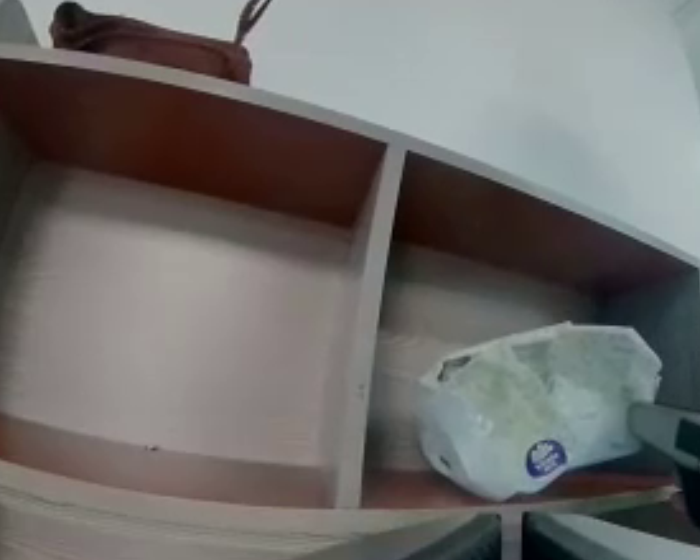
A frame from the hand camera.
please estimate depth for pixel (x=632, y=199)
Report lengths in cm. Number only. 45.2
Is pixel (x=444, y=434) in front of pixel (x=375, y=1), as seen from the camera? Answer yes or no. yes
Can you tell how far the pack near (x=538, y=408) is from the camera in cm? Number only. 21.9
Less than 10 cm between the lens and pixel (x=663, y=413)? Answer yes or no. no
Depth to pixel (x=604, y=103), please. Report lengths in cm. Number only. 49.9
Depth of pixel (x=413, y=365) from the viewer in cm? Number only. 33.2
